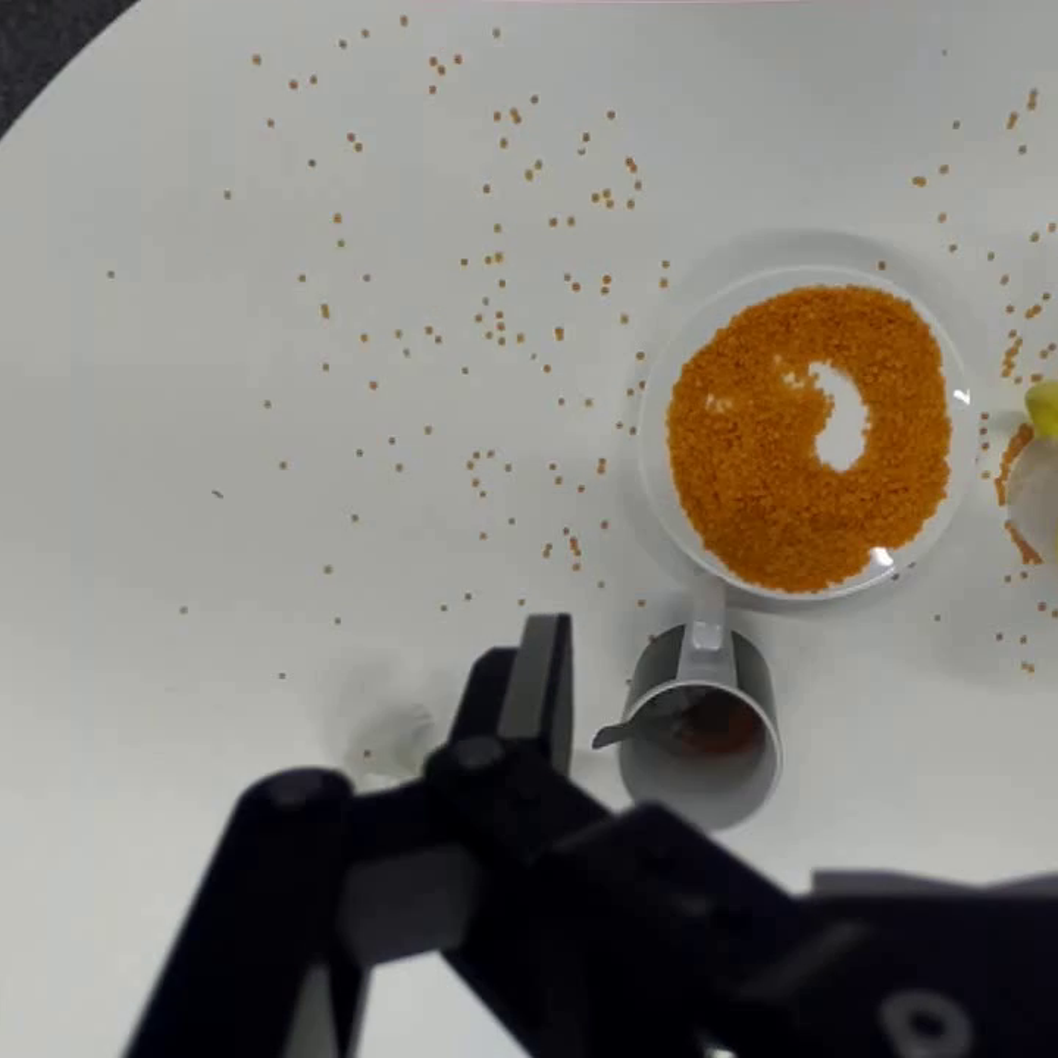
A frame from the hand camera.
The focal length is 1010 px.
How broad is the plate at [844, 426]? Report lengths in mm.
189 mm
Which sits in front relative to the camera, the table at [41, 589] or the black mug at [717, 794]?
the black mug
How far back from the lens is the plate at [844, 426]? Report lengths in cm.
56.5 cm
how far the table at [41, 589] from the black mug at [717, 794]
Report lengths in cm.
44.1 cm
